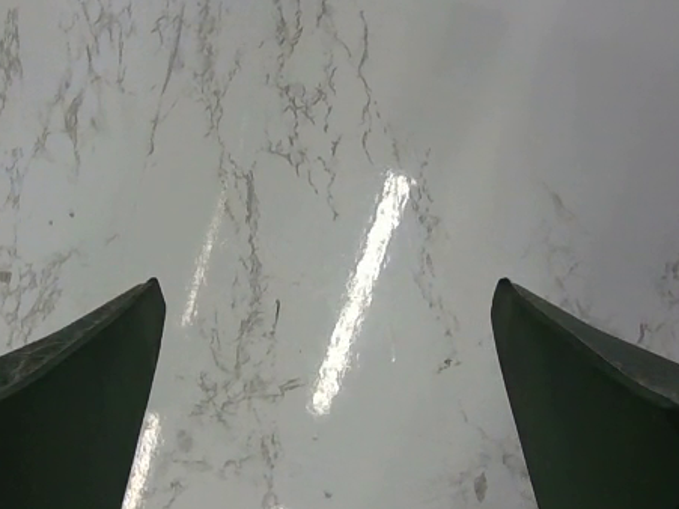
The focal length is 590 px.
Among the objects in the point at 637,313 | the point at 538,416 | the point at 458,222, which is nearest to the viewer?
the point at 538,416

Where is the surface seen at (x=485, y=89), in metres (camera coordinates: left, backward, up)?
(-0.062, -0.245, 0.070)

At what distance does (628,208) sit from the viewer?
0.737ft

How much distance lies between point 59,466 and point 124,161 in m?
0.282

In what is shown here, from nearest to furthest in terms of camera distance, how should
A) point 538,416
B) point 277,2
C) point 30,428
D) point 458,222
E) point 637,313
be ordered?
point 30,428 → point 538,416 → point 637,313 → point 458,222 → point 277,2

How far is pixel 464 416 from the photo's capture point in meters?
0.266

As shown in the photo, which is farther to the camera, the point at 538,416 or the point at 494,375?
the point at 494,375

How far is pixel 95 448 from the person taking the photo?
111mm

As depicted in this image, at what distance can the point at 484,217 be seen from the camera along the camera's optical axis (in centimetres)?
25.2

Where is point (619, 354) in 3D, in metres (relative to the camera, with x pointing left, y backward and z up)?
(-0.047, -0.099, -0.017)

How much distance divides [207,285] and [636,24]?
0.791ft

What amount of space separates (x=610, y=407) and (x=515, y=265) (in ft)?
0.532

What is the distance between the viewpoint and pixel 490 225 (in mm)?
251

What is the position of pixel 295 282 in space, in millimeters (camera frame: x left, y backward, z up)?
(22, -301, -14)

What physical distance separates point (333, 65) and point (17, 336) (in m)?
0.308

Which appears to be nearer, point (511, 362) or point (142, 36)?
point (511, 362)

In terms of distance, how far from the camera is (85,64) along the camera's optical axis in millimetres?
358

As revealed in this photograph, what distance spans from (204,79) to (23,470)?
0.264m

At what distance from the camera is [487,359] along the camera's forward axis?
0.847 feet

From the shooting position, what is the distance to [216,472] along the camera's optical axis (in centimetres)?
34.1

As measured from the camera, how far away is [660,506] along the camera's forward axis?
7.8 centimetres

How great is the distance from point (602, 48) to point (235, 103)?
7.01 inches
